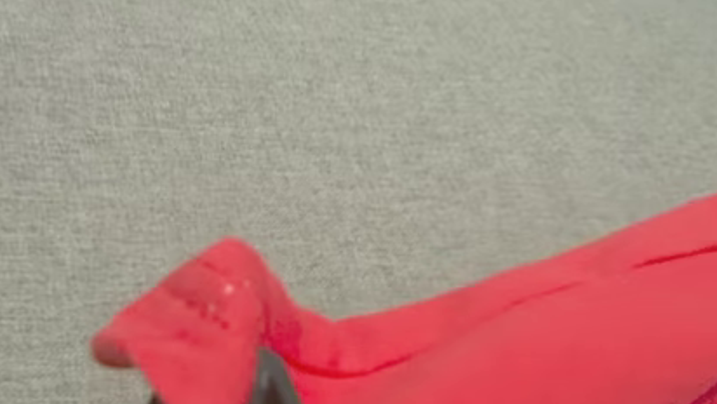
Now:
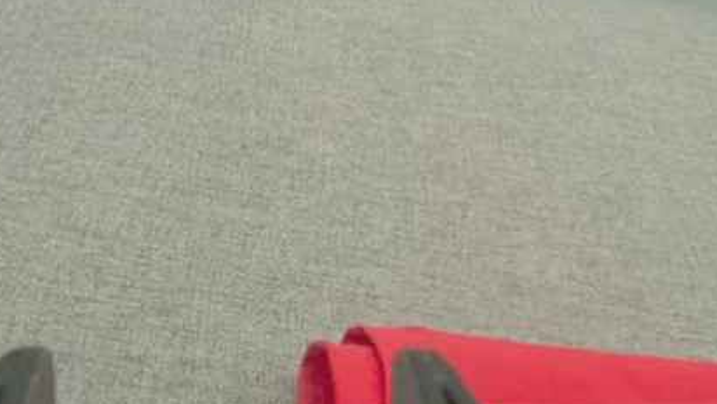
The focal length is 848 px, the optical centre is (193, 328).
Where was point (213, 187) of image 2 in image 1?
out of view
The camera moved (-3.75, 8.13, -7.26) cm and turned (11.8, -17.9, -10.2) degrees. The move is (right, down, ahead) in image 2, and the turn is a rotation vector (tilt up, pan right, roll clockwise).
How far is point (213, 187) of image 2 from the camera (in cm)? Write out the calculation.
In image 1: out of view, so can't triangulate
Depth by eye ≈ 23.0 cm
